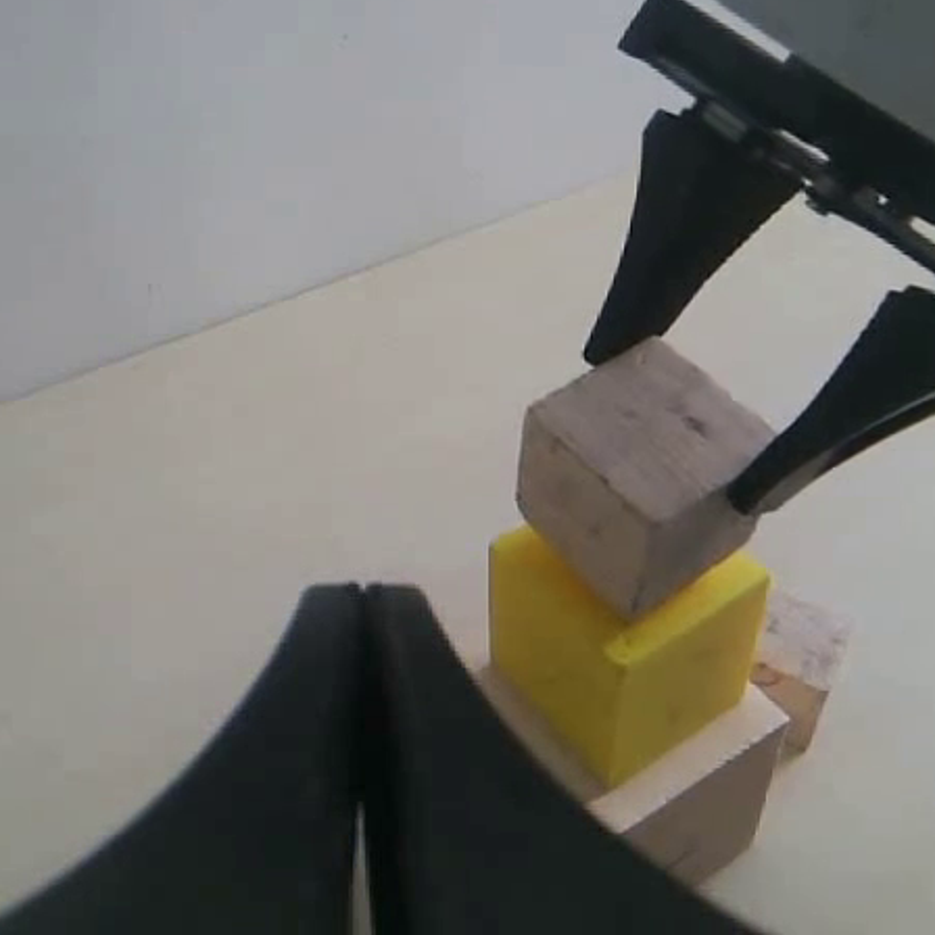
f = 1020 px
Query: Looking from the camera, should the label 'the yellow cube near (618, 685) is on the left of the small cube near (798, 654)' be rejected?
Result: no
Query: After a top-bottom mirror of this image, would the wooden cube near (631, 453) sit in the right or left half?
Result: right
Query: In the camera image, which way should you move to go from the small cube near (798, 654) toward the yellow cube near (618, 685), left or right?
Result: left
